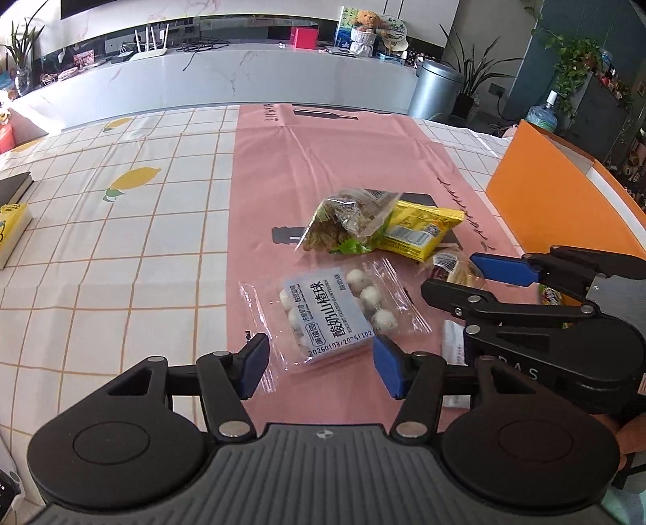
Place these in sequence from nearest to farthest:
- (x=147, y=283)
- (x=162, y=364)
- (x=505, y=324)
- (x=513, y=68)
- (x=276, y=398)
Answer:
(x=162, y=364)
(x=505, y=324)
(x=276, y=398)
(x=147, y=283)
(x=513, y=68)

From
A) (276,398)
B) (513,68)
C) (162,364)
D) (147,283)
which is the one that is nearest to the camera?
(162,364)

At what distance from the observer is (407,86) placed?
4.928ft

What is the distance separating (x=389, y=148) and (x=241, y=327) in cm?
30.6

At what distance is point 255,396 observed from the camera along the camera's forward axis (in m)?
0.157

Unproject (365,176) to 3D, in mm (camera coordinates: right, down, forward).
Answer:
(45, -102, 315)

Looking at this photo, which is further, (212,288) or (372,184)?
(372,184)

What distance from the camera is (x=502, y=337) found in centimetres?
11.7

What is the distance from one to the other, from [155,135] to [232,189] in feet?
0.571

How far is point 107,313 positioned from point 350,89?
66.94 inches

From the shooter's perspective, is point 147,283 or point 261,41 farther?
point 261,41

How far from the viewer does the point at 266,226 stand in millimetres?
244

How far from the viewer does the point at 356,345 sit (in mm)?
163

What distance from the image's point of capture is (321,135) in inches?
14.20

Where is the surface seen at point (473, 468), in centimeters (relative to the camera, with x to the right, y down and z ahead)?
(3.0, 3.9, 4.5)

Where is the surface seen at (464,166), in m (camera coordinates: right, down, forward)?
(0.206, -0.152, 0.387)

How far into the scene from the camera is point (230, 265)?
8.38 inches

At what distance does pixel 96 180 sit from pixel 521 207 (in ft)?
1.583

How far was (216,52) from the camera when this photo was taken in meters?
1.142

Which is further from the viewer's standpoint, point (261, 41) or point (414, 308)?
point (261, 41)

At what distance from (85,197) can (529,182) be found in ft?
1.585

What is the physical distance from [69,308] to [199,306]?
0.108 m

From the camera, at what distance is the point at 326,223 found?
20.8 cm
